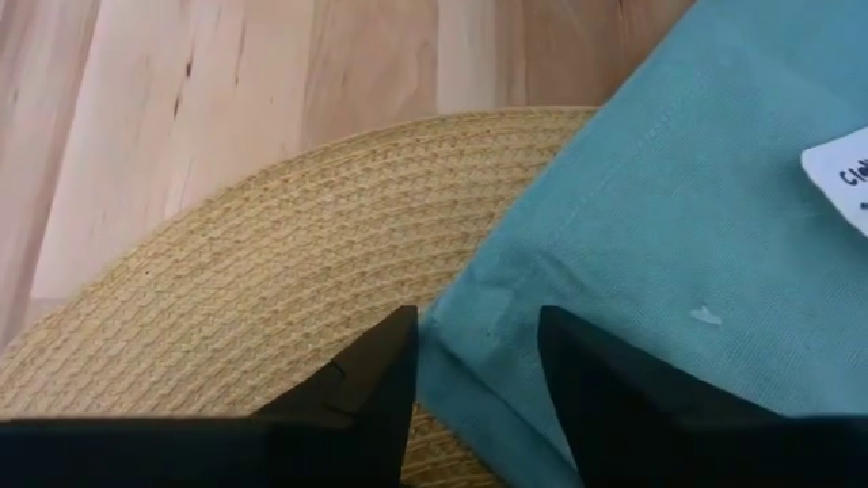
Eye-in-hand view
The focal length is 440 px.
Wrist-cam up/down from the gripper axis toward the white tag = up
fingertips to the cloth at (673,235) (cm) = 5
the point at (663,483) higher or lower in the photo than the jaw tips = lower
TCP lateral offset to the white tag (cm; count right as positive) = +8
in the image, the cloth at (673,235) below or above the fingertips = above
